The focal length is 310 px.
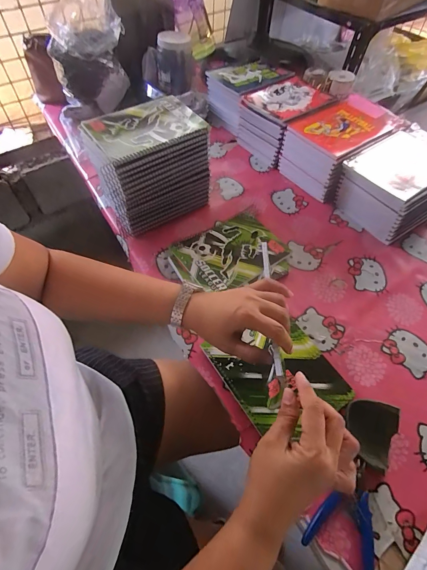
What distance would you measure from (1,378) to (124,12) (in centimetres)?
107.4

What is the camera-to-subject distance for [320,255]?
0.635m

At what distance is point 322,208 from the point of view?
71.0 centimetres

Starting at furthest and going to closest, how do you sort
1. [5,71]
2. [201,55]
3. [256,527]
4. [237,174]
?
[201,55]
[5,71]
[237,174]
[256,527]

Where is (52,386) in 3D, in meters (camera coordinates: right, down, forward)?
(-0.137, 0.086, 0.260)

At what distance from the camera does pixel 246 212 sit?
689 millimetres

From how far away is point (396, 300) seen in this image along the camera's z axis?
580 millimetres

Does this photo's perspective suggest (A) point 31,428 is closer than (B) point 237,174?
Yes

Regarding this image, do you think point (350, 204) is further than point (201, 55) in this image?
No

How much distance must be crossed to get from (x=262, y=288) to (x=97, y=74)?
2.692 ft

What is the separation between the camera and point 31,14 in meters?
0.846

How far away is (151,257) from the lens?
0.636 meters

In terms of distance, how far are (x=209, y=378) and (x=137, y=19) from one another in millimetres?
1015

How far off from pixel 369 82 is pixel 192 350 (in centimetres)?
121.5

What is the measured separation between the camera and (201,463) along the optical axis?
103.8 cm

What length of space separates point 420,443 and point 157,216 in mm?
599

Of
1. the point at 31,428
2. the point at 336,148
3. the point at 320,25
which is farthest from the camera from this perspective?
the point at 320,25

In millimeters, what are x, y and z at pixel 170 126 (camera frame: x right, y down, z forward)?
(-81, -296, 573)

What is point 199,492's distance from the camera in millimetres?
970

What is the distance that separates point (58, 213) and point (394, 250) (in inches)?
48.68

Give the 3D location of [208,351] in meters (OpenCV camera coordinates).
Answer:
(-0.008, 0.109, 0.502)

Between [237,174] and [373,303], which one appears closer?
[373,303]

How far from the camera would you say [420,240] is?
25.86 inches
